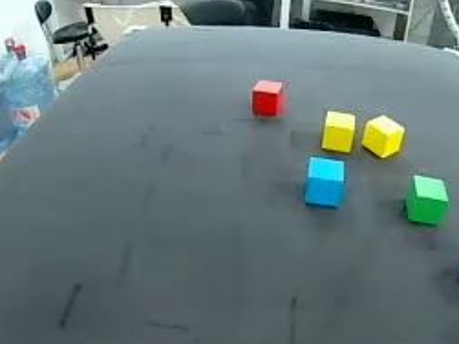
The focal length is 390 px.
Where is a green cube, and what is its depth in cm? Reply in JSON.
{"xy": [426, 194], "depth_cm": 31.3}
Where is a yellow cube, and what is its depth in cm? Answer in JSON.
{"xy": [381, 134], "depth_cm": 38.2}
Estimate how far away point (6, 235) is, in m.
0.293
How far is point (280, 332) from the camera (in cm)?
25.3
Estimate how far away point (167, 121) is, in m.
0.427
